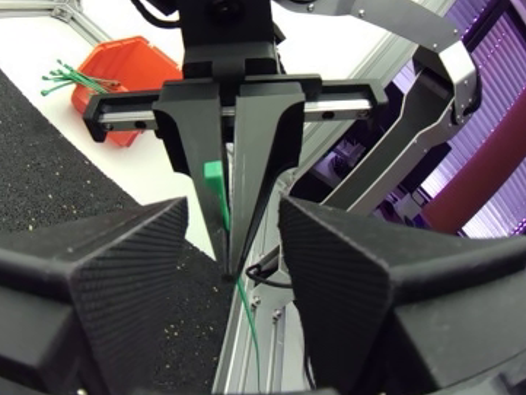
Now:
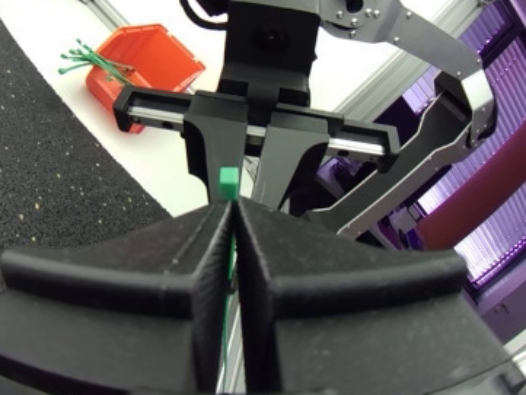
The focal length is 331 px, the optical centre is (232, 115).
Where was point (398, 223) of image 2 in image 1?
[403, 210]
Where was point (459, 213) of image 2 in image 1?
[463, 194]
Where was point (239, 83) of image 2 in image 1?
moved
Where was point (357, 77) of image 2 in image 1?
[344, 70]
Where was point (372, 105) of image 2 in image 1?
hidden
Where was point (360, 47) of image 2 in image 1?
[343, 39]
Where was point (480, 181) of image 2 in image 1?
[481, 160]
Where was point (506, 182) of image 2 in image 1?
[507, 159]
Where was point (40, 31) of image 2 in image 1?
[22, 54]
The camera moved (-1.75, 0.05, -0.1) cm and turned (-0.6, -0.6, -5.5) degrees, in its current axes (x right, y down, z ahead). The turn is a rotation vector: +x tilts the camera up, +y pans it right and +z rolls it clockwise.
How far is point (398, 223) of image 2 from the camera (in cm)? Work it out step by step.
In image 1: (403, 210)
Lens distortion: too large to triangulate
Estimated depth ≈ 175.3 cm
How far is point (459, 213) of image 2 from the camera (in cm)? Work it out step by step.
In image 1: (463, 194)
Lens distortion: too large to triangulate
Estimated depth ≈ 176.9 cm
